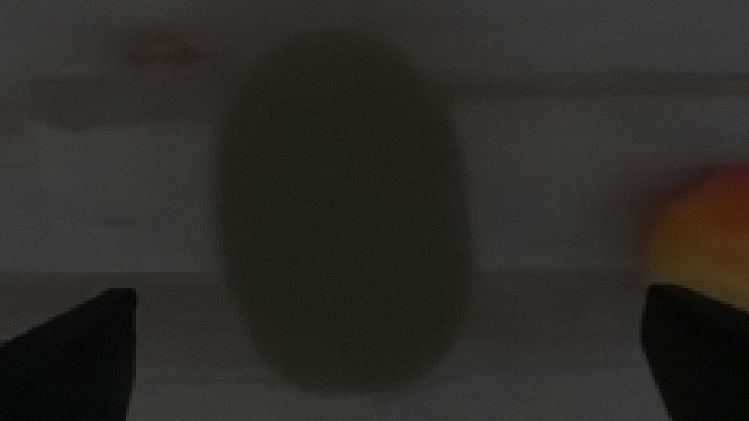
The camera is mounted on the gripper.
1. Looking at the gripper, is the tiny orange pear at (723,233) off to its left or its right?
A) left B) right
B
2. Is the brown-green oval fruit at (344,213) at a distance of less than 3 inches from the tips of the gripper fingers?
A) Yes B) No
A
